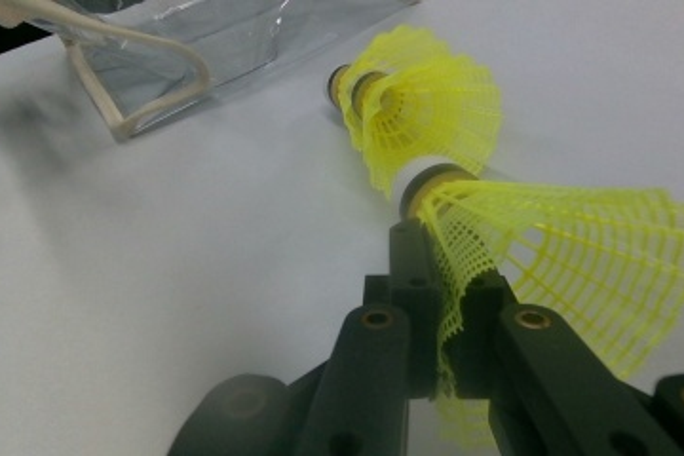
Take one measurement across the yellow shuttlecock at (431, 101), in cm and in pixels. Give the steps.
Physical span ≈ 6.7 cm
Edges: (351, 142), (489, 73)
Span in the image = sqrt((489 - 351)^2 + (142 - 73)^2) = 154 px
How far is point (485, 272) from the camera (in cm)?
8.3
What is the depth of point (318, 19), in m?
0.34
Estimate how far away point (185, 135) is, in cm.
25.8
